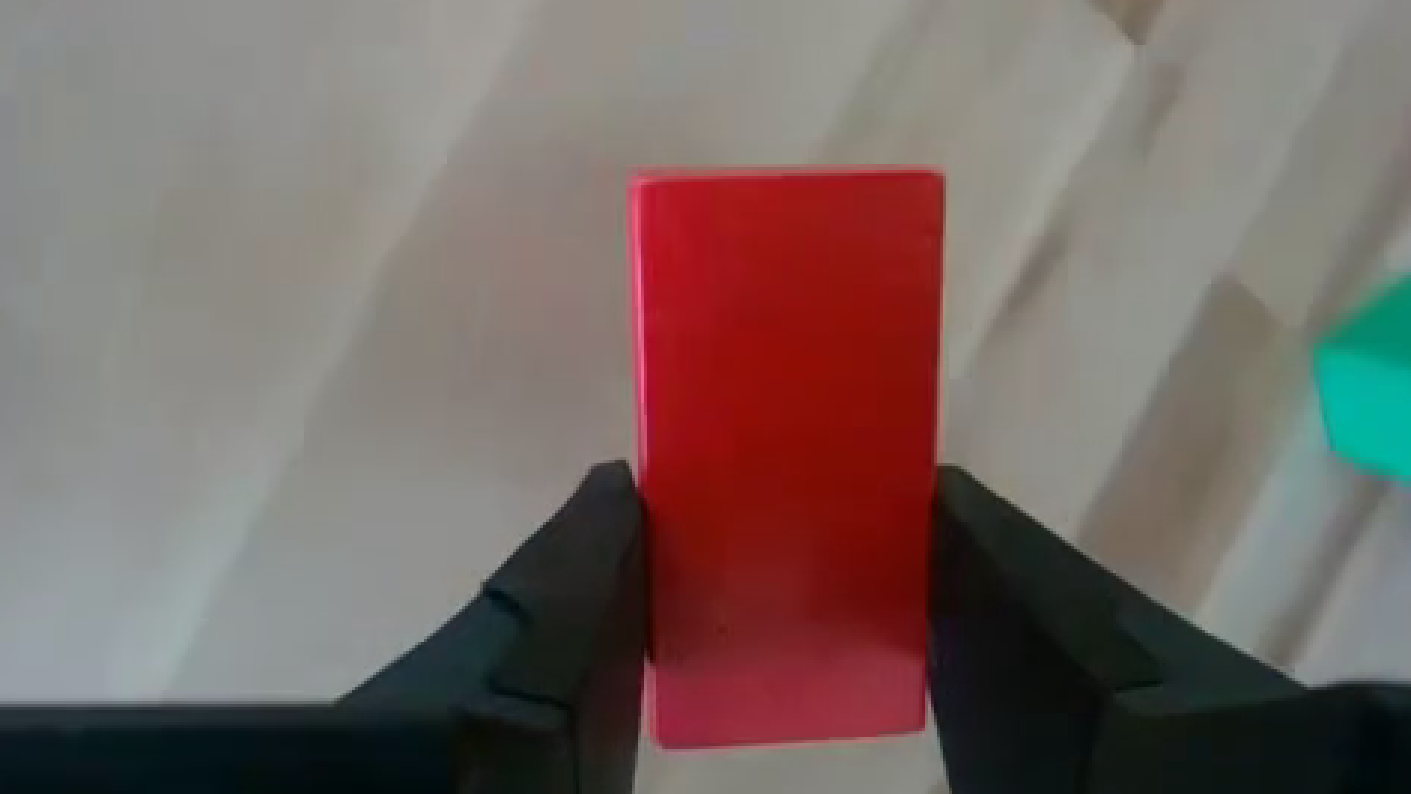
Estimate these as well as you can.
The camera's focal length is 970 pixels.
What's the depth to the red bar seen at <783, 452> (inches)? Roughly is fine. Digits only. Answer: 4
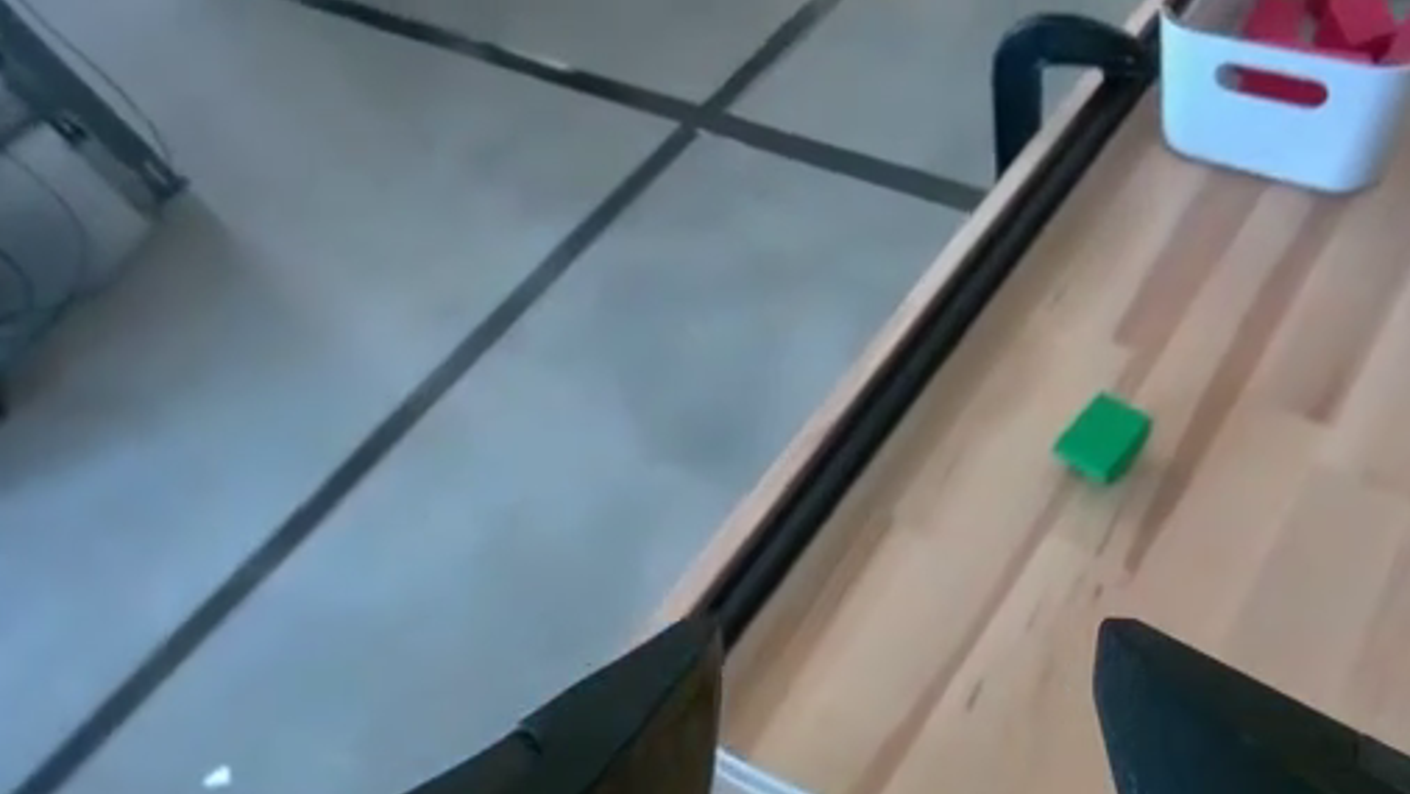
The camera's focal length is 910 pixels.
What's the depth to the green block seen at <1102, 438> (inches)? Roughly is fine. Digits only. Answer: 17
